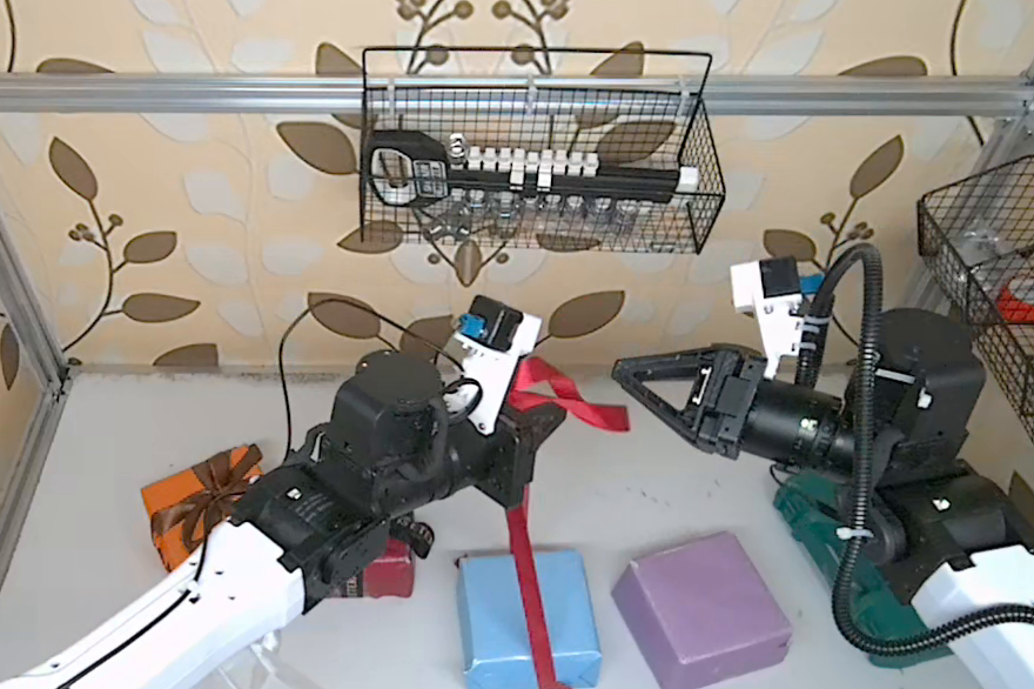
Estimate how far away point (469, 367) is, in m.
0.610
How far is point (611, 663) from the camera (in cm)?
95.6
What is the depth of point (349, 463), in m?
0.557
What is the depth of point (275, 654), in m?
0.951
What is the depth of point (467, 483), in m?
0.627
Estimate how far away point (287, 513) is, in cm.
54.4
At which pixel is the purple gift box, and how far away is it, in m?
(699, 611), 0.899 m
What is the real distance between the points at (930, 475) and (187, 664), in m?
0.477
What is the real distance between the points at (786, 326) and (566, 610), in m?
0.391
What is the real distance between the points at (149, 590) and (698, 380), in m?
0.392
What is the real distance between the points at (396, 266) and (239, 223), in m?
0.206
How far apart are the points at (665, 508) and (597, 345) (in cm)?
27.4
